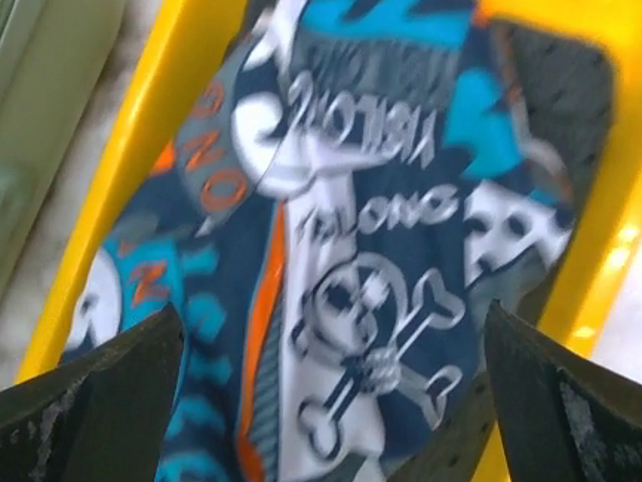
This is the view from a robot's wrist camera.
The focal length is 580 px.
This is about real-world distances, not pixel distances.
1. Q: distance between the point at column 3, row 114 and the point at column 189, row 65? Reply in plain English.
About 8.9cm apart.
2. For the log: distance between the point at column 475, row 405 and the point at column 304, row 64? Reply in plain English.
Around 17.7cm, point to point.
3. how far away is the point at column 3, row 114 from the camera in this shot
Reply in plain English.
26.7cm or so.
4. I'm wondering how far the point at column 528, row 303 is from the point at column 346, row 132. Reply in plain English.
Straight line: 11.8cm.
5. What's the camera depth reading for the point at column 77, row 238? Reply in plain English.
29.4cm, roughly.
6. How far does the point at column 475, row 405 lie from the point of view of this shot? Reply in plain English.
The depth is 27.4cm.
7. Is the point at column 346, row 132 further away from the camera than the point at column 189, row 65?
No
